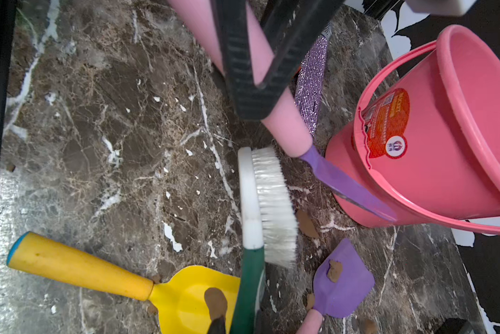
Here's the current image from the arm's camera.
### Can you tell whether the red-orange label seen at [385, 115] is broader than 0.12 m?
no

